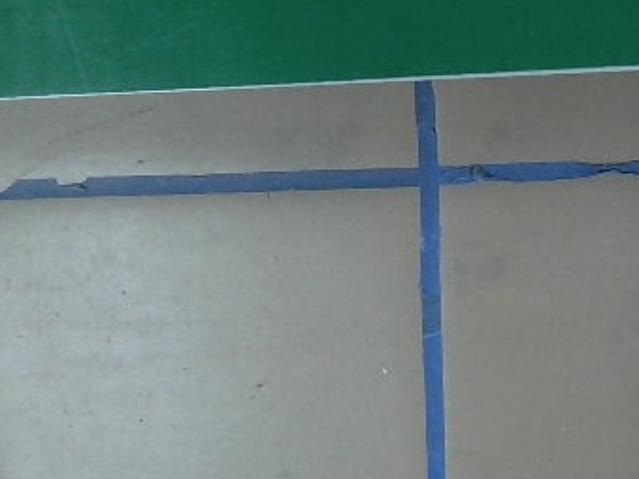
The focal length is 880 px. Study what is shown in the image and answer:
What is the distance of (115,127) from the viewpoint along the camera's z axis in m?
0.463

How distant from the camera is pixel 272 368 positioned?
478mm

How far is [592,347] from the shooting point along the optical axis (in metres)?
0.457

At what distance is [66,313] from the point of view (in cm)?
48.5

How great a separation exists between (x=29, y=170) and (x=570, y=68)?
0.916 ft

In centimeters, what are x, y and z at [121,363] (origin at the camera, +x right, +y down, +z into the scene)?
(-10.5, 6.6, 48.7)

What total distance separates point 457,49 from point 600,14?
6.1 centimetres

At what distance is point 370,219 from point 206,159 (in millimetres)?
89

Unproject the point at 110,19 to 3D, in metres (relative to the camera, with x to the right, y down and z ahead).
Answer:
(-0.086, -0.092, 0.380)

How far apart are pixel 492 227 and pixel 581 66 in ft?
0.377

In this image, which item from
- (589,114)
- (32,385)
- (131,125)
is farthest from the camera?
(32,385)

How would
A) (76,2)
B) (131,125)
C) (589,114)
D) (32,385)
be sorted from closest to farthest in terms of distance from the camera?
1. (76,2)
2. (589,114)
3. (131,125)
4. (32,385)

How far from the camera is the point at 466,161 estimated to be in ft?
1.463

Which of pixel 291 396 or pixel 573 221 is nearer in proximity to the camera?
pixel 573 221

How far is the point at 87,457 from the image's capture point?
0.500m

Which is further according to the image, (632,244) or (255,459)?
(255,459)

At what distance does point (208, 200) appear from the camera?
0.465m

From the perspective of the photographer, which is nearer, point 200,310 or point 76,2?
point 76,2

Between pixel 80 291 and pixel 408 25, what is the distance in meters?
0.231

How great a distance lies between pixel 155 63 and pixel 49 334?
181 millimetres

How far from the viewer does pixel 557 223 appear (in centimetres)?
44.7

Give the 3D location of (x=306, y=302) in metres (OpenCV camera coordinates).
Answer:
(-0.007, 0.034, 0.470)

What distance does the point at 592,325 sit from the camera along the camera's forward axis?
0.454 m
